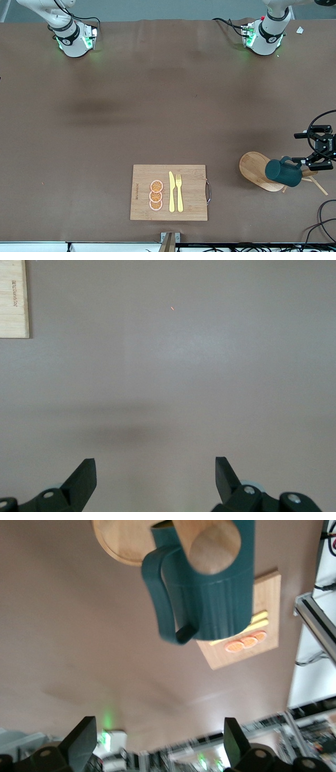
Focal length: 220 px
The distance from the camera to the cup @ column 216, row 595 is 148 mm.
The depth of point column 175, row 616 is 178 mm.
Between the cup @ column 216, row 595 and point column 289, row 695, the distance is 1345 mm.
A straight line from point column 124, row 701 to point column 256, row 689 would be 642 mm long.
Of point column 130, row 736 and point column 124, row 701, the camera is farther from point column 130, row 736.
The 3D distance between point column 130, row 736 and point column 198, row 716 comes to 439 mm.
